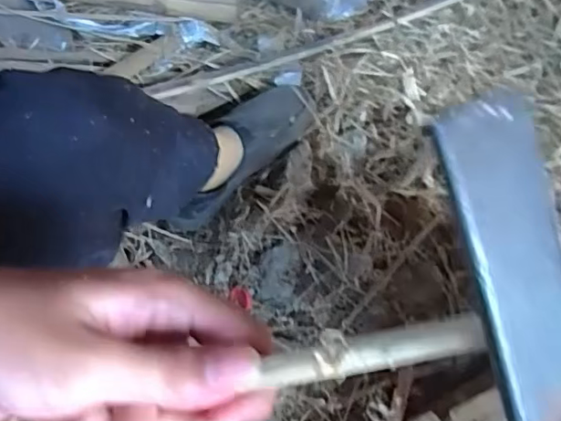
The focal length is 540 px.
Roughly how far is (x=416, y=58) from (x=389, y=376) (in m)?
0.50

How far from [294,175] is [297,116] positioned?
0.09 m

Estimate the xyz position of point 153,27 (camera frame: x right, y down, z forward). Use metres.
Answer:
(-0.218, -0.314, 0.897)

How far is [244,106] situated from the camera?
2.593ft

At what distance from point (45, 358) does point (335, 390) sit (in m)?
0.55

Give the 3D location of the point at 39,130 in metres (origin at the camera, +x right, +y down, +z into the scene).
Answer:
(-0.135, -0.045, 0.283)

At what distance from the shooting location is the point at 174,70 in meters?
0.83

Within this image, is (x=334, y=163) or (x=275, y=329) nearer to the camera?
(x=275, y=329)

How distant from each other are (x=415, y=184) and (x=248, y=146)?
0.803ft

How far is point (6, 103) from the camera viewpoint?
0.28 m

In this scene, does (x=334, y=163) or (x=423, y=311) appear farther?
(x=334, y=163)

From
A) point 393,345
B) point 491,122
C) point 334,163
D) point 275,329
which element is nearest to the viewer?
point 491,122

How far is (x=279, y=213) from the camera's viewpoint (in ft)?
2.40

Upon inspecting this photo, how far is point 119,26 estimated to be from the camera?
878mm

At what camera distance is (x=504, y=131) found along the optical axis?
15.9 cm

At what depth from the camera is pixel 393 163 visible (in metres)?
0.85

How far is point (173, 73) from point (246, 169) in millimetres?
206

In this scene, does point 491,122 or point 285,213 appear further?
point 285,213

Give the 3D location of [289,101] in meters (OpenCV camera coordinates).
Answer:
(0.008, -0.157, 0.797)

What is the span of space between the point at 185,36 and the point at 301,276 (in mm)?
436

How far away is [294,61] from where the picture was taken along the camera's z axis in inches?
33.99

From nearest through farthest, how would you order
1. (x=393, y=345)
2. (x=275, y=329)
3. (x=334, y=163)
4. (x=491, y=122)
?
(x=491, y=122)
(x=393, y=345)
(x=275, y=329)
(x=334, y=163)

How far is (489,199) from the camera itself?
16.4cm
